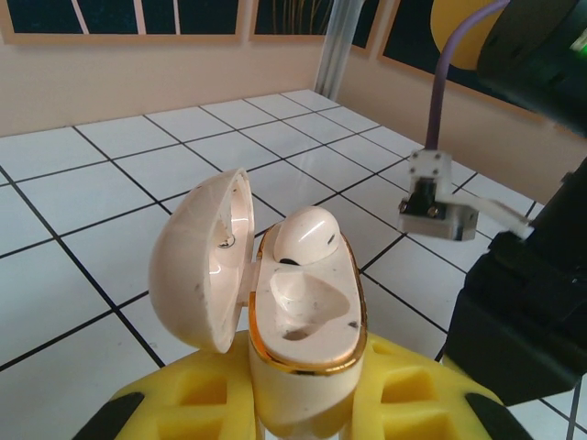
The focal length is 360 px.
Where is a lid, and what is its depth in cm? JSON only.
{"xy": [203, 252], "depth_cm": 5.9}
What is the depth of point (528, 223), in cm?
19.0
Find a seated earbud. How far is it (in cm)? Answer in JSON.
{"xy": [308, 236], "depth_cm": 8.1}
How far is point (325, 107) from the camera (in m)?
0.73
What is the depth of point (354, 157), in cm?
57.3
